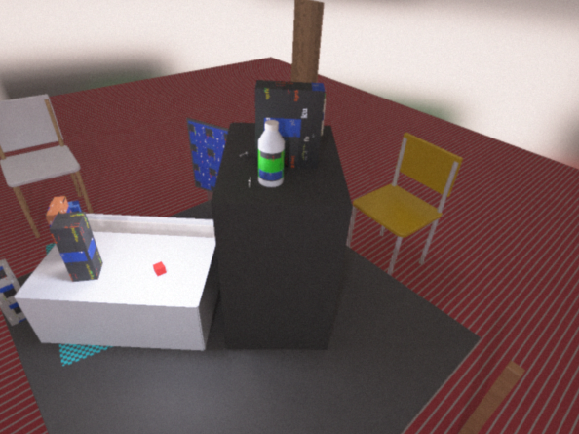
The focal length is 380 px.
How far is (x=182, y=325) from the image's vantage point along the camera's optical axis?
110.9cm

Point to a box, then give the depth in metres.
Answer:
[292, 118], 0.914 metres

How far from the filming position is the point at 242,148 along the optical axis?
1068mm

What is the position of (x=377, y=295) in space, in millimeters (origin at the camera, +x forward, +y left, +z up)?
(1397, -329, -289)

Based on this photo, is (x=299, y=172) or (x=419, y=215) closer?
(x=299, y=172)

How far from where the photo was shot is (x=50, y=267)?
45.43 inches

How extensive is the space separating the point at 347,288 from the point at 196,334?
1.901 ft

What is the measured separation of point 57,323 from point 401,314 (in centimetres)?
110.1

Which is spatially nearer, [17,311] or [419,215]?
[17,311]

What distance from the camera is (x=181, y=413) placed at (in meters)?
1.027

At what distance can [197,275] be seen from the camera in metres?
1.153

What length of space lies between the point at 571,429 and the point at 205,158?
7.127ft

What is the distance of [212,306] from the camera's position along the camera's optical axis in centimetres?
126.6

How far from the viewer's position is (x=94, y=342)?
3.854 feet

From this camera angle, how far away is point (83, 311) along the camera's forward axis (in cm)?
108.4

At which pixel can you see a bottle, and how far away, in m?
(271, 155), 0.865 m

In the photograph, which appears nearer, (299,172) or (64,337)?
(299,172)

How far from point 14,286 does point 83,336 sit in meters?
0.267

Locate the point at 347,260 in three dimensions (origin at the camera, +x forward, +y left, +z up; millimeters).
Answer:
(1537, -238, -179)
